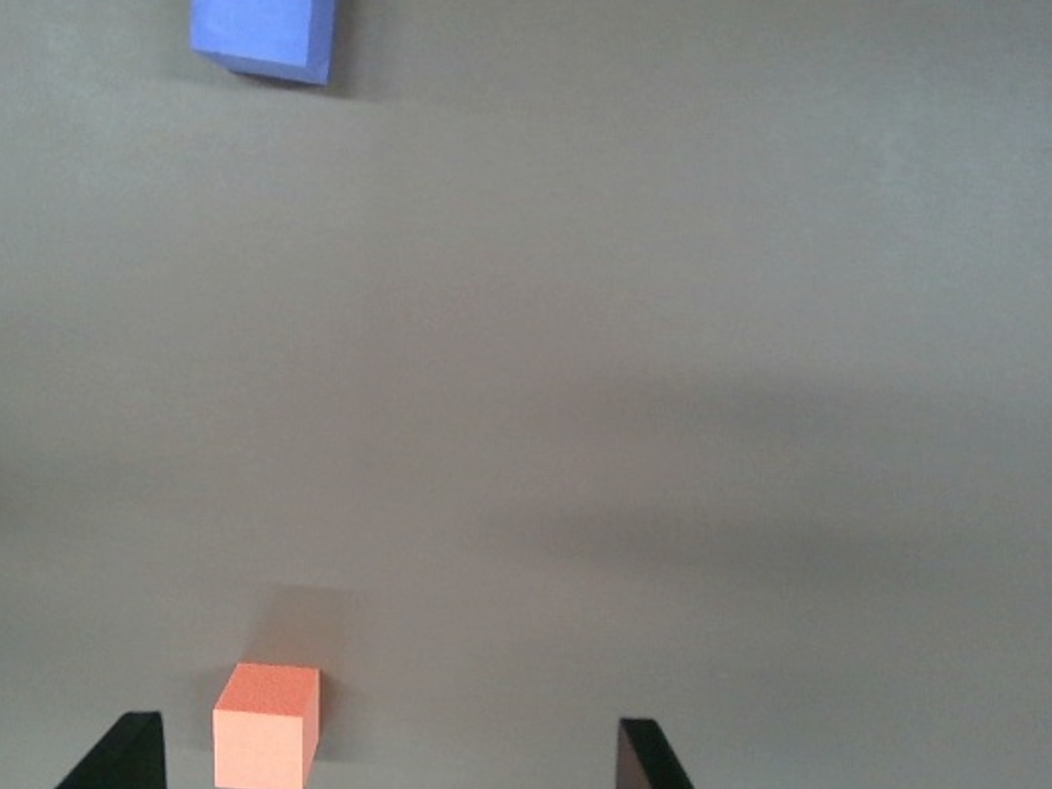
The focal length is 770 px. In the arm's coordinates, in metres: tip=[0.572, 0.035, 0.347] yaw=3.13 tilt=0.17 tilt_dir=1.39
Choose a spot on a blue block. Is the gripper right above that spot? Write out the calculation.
Blue block: pixel (265, 22)
Going straight down, the gripper lands at: (441, 395)
Error right in the picture ~ -0.084 m
Error up in the picture ~ 0.204 m
Picture right, in the arm's axes = (cos(yaw), sin(yaw)) = (cos(3.13), sin(3.13)) = (-1.000, 0.012)
Picture up, in the arm's axes = (-sin(yaw), cos(yaw)) = (-0.012, -1.000)
Move = error right * picture right + error up * picture up = -0.084 * (-1.000, 0.012) + 0.204 * (-0.012, -1.000) = (0.082, -0.205) m
Target = tip + move = (0.572, 0.035) + (0.082, -0.205) = (0.654, -0.170) m
Distance to move = sqrt(0.082**2 + (-0.205)**2) = 0.221 m
Lined up (within 0.02 m)? 0.221 >= 0.02, so no
